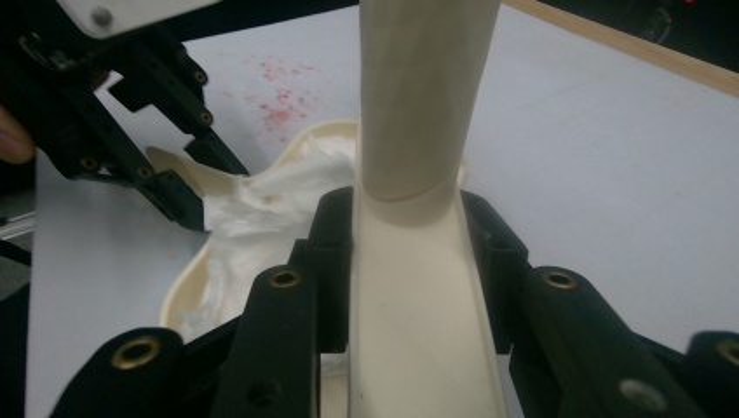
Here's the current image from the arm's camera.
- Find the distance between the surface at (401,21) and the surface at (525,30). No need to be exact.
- 409 mm
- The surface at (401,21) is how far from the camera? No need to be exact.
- 65 mm
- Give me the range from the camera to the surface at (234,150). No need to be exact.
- 265 mm
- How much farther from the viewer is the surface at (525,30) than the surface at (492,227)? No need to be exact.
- 318 mm
